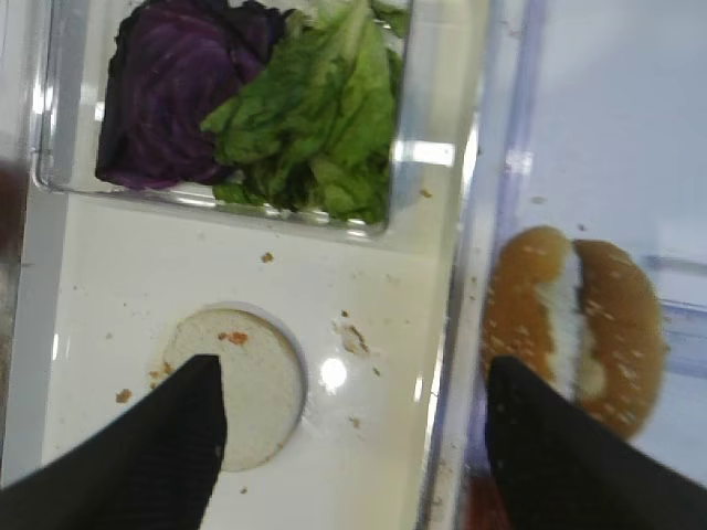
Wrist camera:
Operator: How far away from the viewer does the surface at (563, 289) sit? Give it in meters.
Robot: 0.208 m
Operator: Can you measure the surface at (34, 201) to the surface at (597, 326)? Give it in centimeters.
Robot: 32.5 cm
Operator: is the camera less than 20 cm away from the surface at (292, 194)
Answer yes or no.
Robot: No
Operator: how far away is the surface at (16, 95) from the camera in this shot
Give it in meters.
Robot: 0.347 m
